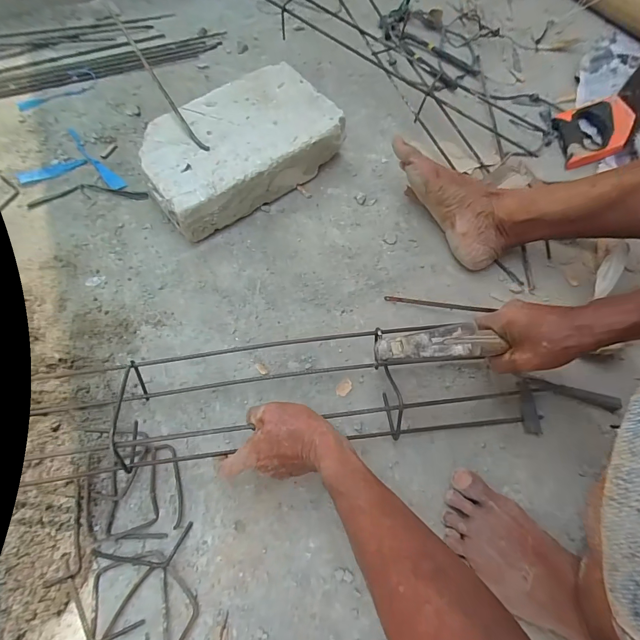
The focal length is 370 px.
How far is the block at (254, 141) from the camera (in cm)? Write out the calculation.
Opposite edges: (153, 198), (333, 101)
True span ≈ 33.7 cm
Span in the image = √((333 − 153)² + (198 − 101)²) = 204 px
Depth = focal length × true span / span in the image = 370 × 33.7 / 204 = 61.1 cm
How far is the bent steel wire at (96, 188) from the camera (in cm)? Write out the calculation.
Opposite edges: (26, 204), (149, 194)
True span ≈ 20.6 cm
Span in the image = √((149 − 26)² + (204 − 194)²) = 123 px
Depth = focal length × true span / span in the image = 370 × 20.6 / 123 = 62.0 cm
